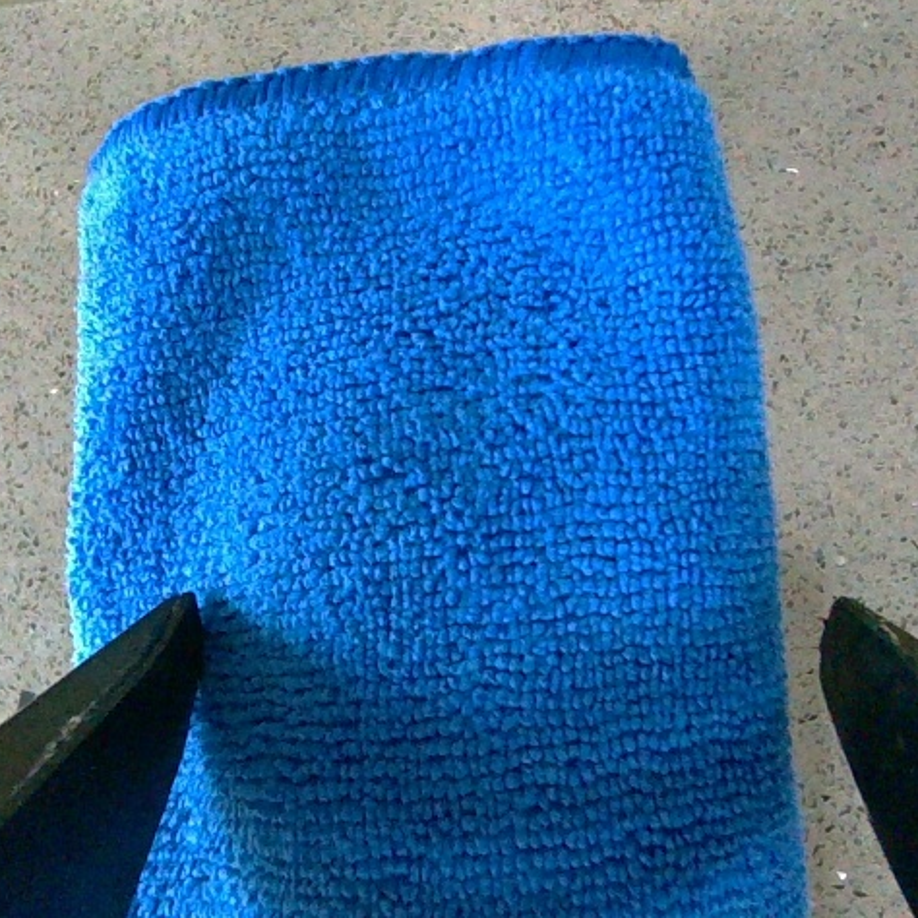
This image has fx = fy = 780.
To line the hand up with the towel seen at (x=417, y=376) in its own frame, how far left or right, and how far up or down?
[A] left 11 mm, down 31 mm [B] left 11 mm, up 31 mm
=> B
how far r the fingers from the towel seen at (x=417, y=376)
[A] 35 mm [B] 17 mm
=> A
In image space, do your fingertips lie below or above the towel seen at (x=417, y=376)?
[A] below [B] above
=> A
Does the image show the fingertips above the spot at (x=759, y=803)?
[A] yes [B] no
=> A
